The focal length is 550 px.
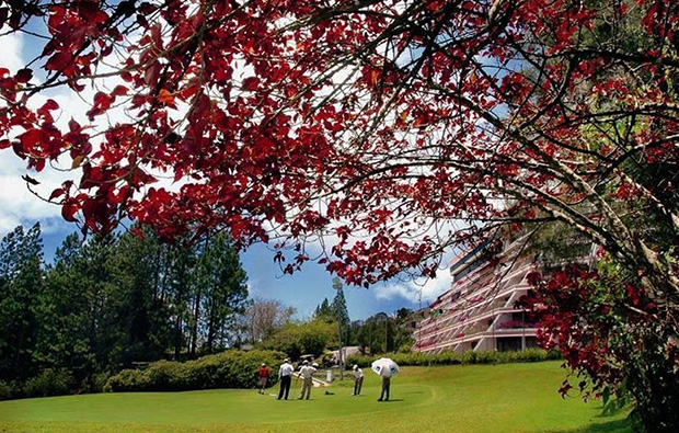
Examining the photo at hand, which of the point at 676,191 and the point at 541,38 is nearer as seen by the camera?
the point at 541,38

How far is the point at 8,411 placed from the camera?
19453 mm

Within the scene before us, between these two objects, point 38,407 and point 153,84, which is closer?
point 153,84

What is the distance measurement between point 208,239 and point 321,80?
7.80 feet

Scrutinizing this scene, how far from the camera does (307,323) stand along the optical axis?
48.2 meters

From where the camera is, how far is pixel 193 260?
142ft

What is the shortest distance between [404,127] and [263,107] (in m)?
1.86

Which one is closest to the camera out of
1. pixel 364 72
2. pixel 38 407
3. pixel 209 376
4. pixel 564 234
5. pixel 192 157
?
pixel 192 157

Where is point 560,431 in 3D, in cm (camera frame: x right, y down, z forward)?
(354, 344, 884)

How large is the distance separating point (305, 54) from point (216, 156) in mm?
1058

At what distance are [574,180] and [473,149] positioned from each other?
0.89 meters

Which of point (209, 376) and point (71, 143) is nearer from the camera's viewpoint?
point (71, 143)

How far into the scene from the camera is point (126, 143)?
8.77 feet

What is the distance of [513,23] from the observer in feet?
17.3

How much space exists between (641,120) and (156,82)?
6525 mm

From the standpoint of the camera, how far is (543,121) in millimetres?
6531

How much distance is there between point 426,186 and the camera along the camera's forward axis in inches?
232

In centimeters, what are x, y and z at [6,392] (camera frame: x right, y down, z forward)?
(-2021, 1069, 3341)

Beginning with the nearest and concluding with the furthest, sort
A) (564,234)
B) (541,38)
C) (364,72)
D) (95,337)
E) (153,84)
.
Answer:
(153,84)
(364,72)
(541,38)
(564,234)
(95,337)

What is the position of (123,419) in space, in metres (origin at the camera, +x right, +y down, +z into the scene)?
(-5.52, 5.17, 14.07)

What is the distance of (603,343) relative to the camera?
255 inches

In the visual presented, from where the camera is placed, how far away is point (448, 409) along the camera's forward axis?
551 inches

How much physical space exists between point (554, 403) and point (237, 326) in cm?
3414
